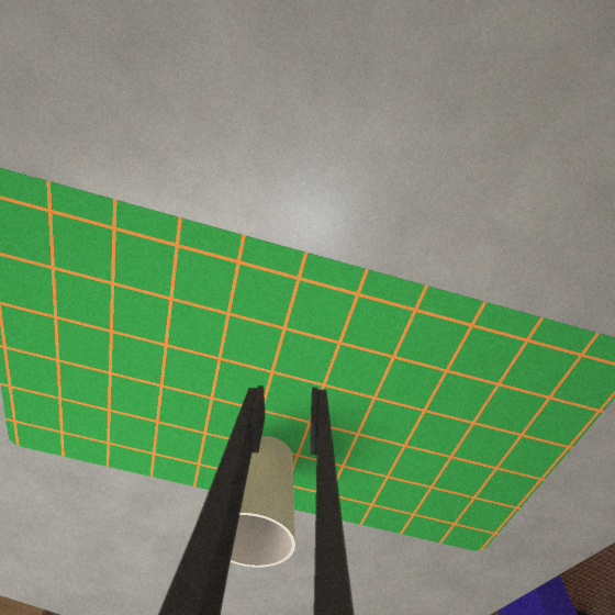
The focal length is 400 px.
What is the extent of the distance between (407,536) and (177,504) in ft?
0.93

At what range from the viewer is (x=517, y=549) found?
0.49m

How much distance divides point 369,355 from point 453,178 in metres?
0.16

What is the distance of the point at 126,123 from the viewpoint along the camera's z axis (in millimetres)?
285

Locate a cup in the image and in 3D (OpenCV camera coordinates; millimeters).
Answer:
(269,504), at (-33, 170, 348)

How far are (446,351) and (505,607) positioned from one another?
59.21 inches

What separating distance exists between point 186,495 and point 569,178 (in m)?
0.50

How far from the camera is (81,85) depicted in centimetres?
27.5

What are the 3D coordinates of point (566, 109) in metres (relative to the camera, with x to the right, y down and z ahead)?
(0.168, -0.129, 0.263)

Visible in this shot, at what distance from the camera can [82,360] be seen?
0.39m

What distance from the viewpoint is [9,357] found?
396mm

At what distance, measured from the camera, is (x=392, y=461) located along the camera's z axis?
43.1 centimetres

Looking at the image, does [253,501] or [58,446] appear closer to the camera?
[253,501]

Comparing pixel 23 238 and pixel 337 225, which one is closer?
pixel 337 225

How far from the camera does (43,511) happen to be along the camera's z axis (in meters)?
0.52

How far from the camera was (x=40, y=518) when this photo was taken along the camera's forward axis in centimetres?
52.6

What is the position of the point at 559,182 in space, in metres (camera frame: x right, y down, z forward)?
(0.178, -0.088, 0.285)

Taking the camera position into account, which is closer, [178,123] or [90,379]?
[178,123]
